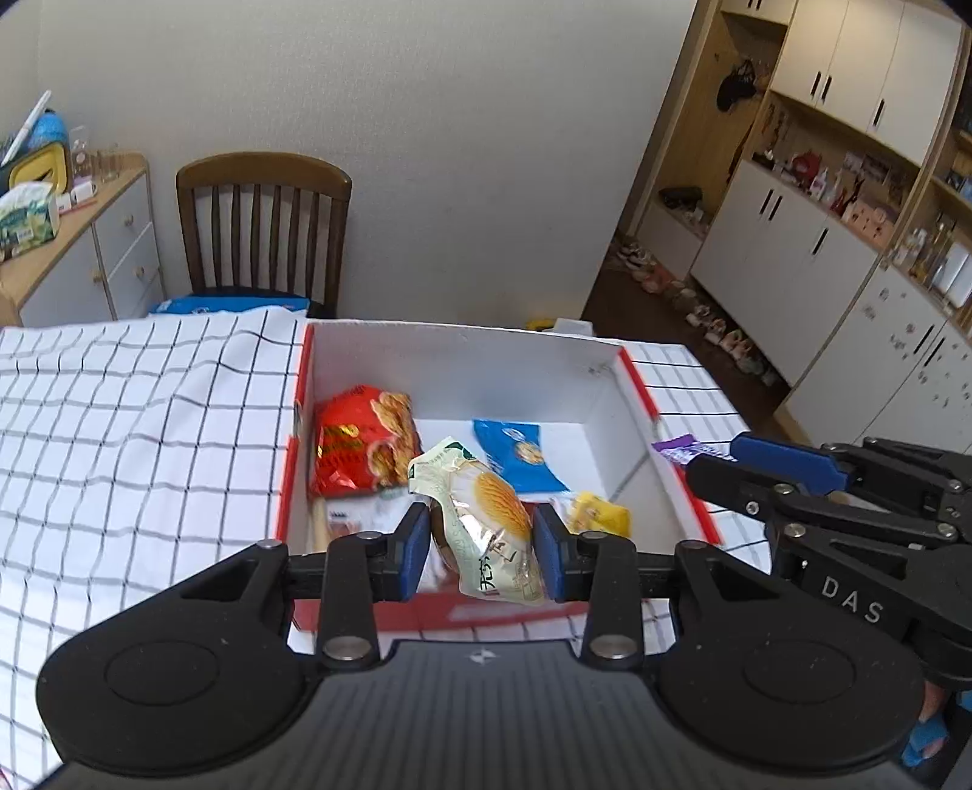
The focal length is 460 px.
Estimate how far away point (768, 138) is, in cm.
183.7
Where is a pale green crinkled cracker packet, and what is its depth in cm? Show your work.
Pixel: (484, 516)
Endpoints: (446, 543), (522, 505)
Size in pixels = √((522 - 446)² + (543 - 505)²) = 85 px
Physical size ≈ 2.9 cm
Depth = focal length × physical size / size in pixels = 460 × 2.9 / 85 = 15.7 cm
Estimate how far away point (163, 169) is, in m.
0.784
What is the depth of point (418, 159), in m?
0.981
